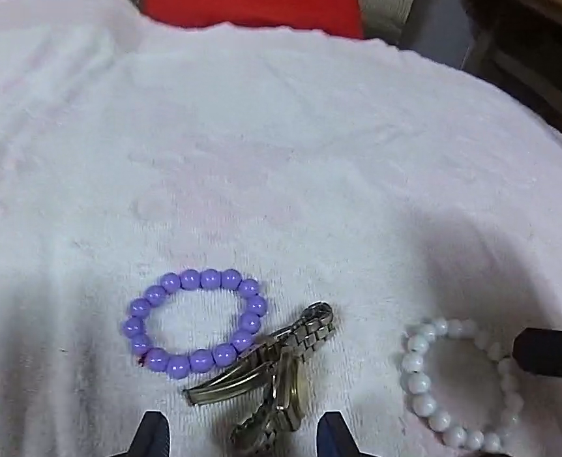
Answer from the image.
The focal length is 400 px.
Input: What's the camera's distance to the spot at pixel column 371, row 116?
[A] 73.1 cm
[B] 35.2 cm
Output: B
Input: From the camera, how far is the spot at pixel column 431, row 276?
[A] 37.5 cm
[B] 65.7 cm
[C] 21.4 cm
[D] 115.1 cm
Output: C
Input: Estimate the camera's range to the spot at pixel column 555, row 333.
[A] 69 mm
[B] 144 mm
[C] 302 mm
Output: B
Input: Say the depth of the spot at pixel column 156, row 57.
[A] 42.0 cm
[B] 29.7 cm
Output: A
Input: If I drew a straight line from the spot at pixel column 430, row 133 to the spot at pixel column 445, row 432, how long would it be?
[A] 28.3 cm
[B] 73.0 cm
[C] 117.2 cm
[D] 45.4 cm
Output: A
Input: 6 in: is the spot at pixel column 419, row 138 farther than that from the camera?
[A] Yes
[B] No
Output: A
